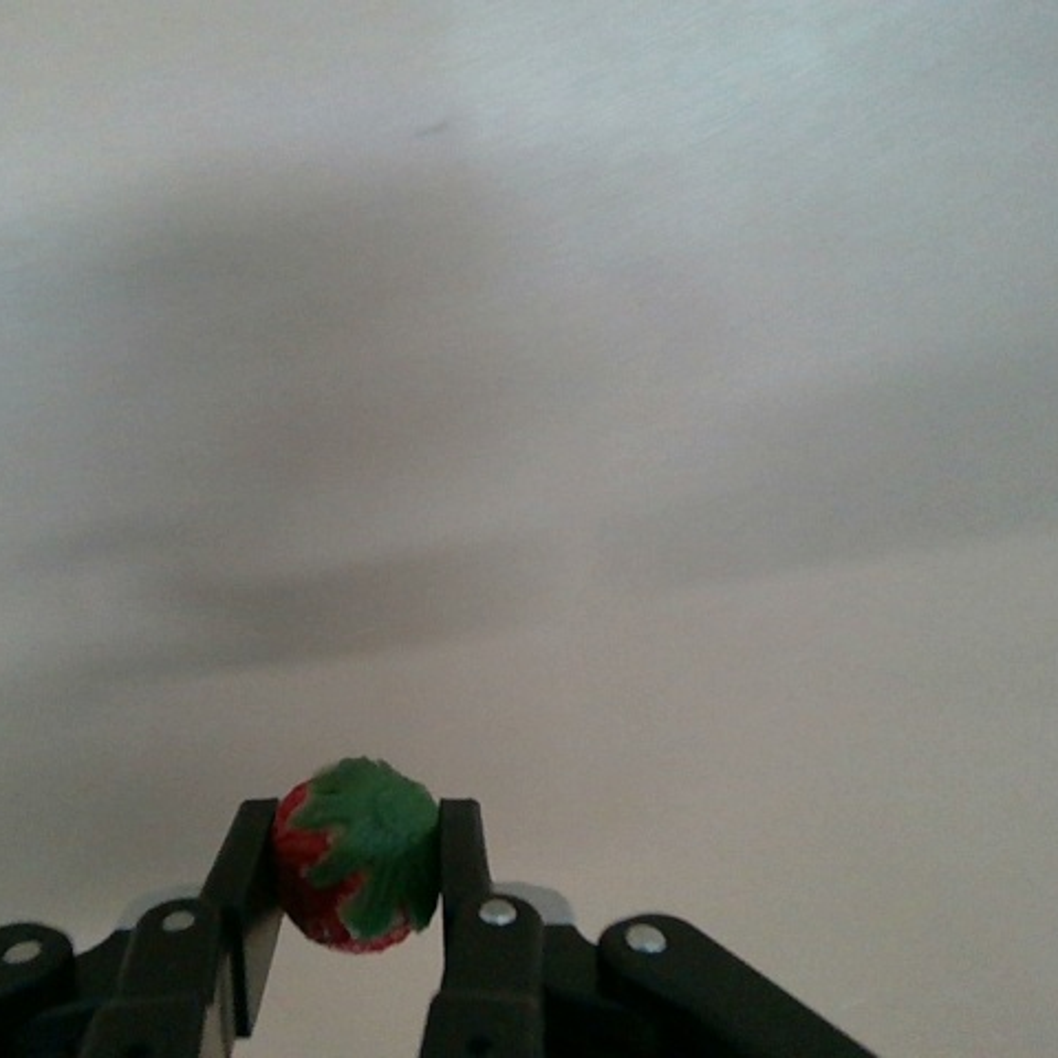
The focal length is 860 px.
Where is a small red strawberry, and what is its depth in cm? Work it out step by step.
Position in the image: (353, 827)
Opposite edges: (355, 759), (355, 951)
Size in pixels = 951 - 759 = 192 px
True size ≈ 3.2 cm
Distance = focal length * true size / size in pixels = 860 * 3.2 / 192 = 14.3 cm
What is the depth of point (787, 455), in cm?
24.5
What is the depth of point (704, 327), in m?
0.232
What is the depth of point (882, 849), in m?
0.301
